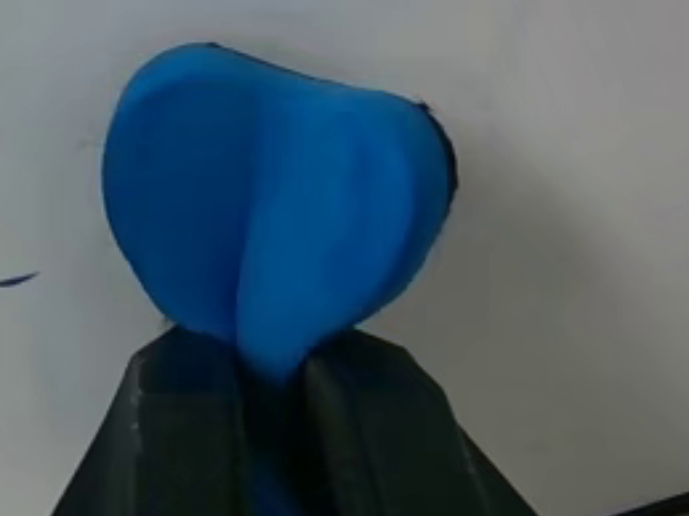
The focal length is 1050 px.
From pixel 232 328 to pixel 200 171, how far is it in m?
0.01

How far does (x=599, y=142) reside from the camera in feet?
0.36

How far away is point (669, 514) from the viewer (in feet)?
0.46

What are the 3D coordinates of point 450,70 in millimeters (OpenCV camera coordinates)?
(10, -18, 104)

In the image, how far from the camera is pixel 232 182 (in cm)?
8.9

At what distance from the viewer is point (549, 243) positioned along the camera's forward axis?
115 millimetres

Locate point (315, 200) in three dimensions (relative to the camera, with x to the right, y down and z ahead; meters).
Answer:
(-0.003, -0.005, 0.087)

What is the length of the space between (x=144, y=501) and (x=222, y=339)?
23mm

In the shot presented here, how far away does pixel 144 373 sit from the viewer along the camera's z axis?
81mm

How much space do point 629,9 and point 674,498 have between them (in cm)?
6.6

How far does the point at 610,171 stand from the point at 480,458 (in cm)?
4.5

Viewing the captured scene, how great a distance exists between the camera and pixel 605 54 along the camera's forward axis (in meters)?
0.11

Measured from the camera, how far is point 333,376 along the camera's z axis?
3.23 inches

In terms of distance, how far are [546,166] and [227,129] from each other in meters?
0.04

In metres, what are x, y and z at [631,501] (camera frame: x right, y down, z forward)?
(0.035, 0.031, 0.142)

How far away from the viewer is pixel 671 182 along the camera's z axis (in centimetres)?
11.6

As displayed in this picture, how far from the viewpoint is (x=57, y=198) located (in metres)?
0.10
